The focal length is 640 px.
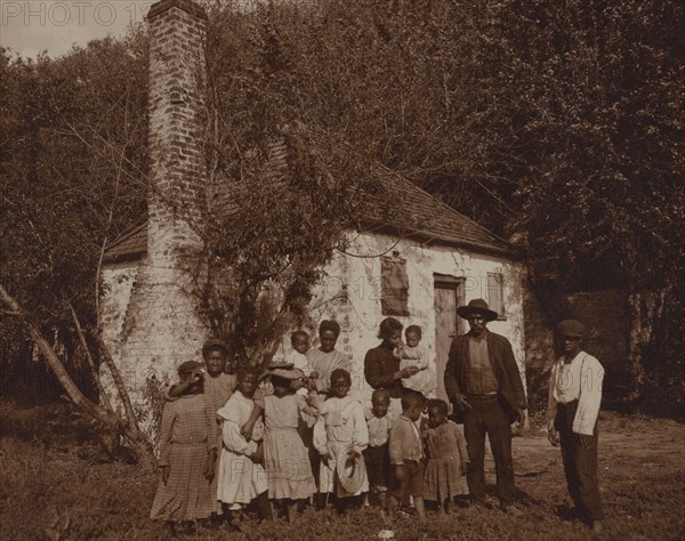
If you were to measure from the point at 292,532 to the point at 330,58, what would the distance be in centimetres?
1309

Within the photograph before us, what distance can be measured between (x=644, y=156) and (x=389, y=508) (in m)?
9.55

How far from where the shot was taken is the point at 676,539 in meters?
5.55

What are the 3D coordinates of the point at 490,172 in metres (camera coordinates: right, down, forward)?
(3.55, -2.34, 15.34)

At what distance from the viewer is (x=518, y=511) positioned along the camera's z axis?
6496 millimetres

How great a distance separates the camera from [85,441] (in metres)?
11.3

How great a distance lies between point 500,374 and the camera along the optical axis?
6852 millimetres

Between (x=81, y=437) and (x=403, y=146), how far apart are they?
27.9 ft

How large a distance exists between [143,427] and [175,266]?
2.45 m

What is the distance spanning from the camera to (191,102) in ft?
32.1

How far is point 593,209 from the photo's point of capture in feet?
44.7

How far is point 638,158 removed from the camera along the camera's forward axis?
41.8 ft

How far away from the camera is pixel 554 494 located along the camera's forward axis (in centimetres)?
739

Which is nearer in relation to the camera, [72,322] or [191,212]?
[191,212]

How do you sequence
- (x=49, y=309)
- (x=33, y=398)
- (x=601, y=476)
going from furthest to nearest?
(x=33, y=398) > (x=49, y=309) > (x=601, y=476)

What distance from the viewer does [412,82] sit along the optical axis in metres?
14.8

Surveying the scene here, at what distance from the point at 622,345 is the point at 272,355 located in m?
9.26

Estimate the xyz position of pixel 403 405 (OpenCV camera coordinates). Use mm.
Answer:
(651, 1443, 6809)

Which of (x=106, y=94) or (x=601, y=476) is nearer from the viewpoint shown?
(x=601, y=476)

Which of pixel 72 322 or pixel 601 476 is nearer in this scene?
pixel 601 476

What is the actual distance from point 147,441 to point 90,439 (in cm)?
286

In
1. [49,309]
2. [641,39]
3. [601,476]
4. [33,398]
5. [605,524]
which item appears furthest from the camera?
[33,398]

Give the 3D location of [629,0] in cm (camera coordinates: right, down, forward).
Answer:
(565, -531, 1256)
